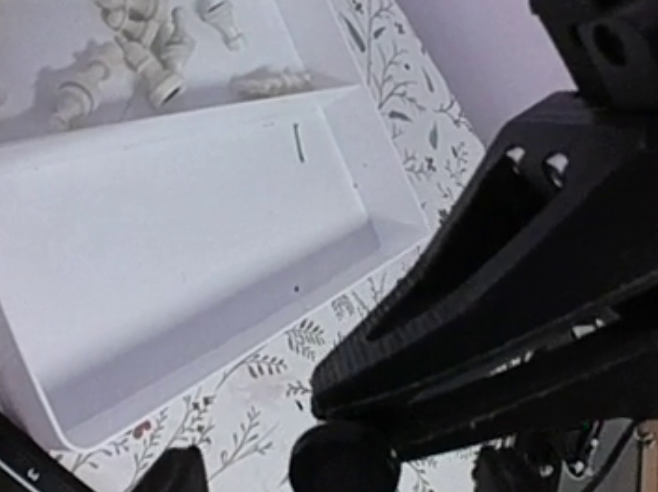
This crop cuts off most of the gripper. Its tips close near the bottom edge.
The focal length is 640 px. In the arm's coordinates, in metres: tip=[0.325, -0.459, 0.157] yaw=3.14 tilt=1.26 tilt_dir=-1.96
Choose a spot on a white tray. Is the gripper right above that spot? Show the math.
White tray: at (131, 248)
Spot straight below the gripper: (298, 481)
Gap right in the picture ≈ 0.036 m (measured parallel to the ground, though from here the point appears left of the landing spot)
Gap up in the picture ≈ 0.106 m
Picture right, in the arm's axes = (cos(yaw), sin(yaw)) = (cos(3.14), sin(3.14)) = (-1.000, 0.002)
Picture up, in the arm's axes = (-sin(yaw), cos(yaw)) = (-0.002, -1.000)
Move = gap right · picture right + gap up · picture up = 0.036 · (-1.000, 0.002) + 0.106 · (-0.002, -1.000) = (-0.036, -0.106) m
New position = tip + move = (0.325, -0.459) + (-0.036, -0.106) = (0.289, -0.565) m
Length of the move = √((-0.036)² + (-0.106)²) = 0.112 m
Lined up (within 0.02 m)? 0.112 ≥ 0.02, so no
